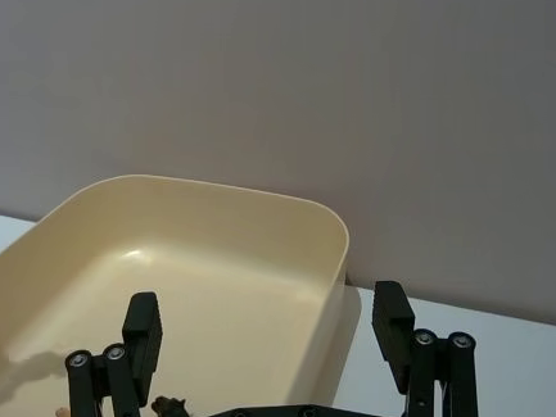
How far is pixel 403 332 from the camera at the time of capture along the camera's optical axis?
0.529ft

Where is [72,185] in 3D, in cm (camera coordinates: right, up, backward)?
(-20.5, 2.3, -49.4)

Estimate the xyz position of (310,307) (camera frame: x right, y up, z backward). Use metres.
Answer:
(0.025, -0.078, -0.405)

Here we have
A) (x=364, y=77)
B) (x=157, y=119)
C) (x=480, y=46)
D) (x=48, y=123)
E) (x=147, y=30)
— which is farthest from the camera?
(x=48, y=123)

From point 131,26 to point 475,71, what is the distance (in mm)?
231

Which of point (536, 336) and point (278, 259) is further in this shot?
point (278, 259)

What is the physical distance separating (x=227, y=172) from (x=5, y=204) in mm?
311

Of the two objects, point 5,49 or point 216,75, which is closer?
point 216,75

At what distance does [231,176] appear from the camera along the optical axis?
40.8cm

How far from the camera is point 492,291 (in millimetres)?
382

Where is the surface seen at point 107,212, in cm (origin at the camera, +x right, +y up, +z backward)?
(-15.4, -0.3, -44.8)

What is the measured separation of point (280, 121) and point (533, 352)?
0.24 meters

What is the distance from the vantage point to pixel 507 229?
0.34m

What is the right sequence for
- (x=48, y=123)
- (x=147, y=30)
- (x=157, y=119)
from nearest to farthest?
1. (x=147, y=30)
2. (x=157, y=119)
3. (x=48, y=123)

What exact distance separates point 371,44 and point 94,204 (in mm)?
274

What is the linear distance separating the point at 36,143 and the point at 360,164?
313 mm

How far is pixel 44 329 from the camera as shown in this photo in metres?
0.41

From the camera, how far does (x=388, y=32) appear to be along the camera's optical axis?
292 millimetres

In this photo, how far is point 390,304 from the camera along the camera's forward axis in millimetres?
167

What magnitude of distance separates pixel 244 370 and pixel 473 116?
23.1cm

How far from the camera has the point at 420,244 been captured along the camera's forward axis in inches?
14.93

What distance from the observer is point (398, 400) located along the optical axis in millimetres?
341

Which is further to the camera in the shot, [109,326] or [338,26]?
[109,326]
